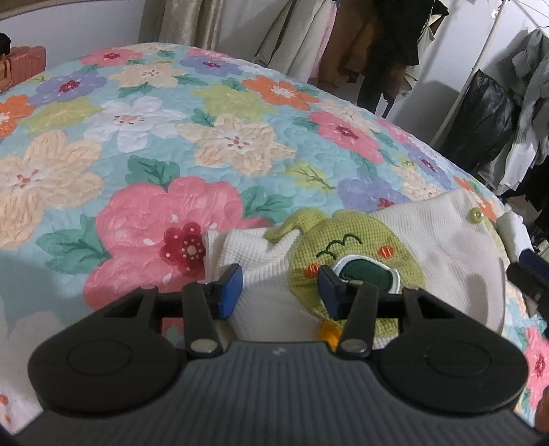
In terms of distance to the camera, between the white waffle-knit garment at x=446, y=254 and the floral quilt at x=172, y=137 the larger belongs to the floral quilt.
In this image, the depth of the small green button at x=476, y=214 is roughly 19.6 centimeters.
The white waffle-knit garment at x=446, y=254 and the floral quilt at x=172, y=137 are 31.5 centimeters apart.
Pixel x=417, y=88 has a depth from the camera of 110.4 centimeters.
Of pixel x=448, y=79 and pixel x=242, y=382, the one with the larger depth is pixel x=448, y=79.
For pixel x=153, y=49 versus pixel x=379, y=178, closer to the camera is pixel x=379, y=178.
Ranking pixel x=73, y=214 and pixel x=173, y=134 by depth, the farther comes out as pixel x=173, y=134.
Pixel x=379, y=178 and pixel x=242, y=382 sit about 38.3 centimeters from each other.
